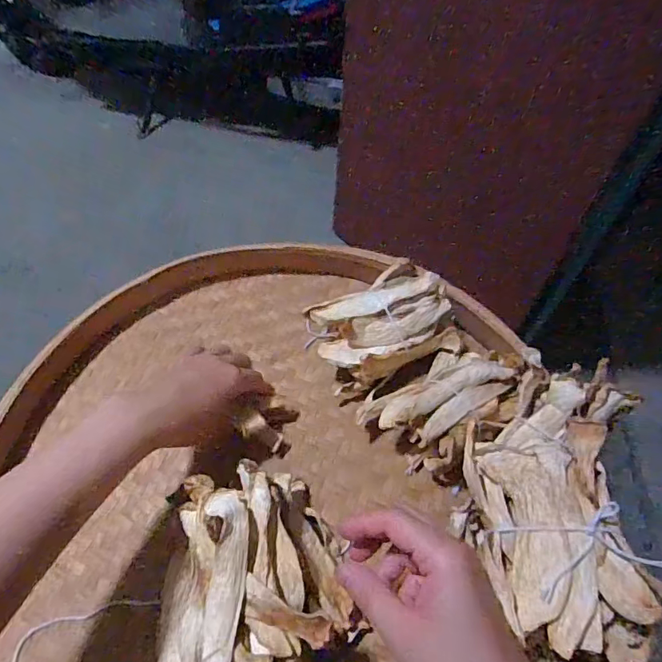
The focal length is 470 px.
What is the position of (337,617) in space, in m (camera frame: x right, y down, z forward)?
(0.005, 0.215, 0.354)

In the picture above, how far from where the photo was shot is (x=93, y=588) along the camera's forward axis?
0.391m

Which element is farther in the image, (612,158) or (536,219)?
(536,219)

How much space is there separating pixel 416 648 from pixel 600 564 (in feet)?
0.428

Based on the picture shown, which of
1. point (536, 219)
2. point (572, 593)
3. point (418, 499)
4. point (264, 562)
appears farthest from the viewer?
point (536, 219)

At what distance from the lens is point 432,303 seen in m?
0.480

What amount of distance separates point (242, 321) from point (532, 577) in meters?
0.391

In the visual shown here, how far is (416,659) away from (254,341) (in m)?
0.360

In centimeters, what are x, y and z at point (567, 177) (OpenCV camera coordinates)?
(23.6, -15.3, 47.1)

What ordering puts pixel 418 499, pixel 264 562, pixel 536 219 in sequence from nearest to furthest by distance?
pixel 264 562
pixel 418 499
pixel 536 219

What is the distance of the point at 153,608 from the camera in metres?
0.381

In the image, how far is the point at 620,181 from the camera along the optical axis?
41.8 centimetres

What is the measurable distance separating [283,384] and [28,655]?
30.3 centimetres

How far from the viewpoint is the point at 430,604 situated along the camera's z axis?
0.259 metres

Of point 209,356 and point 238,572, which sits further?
point 209,356

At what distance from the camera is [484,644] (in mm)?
249

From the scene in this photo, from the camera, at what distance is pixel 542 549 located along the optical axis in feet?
0.987

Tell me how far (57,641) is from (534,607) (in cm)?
36.0

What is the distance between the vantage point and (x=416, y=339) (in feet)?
1.576

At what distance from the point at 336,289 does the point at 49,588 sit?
1.338 feet

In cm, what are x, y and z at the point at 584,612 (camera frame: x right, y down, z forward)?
(15.2, 16.9, 28.4)

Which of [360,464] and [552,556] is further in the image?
[360,464]

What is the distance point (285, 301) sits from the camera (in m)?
0.586
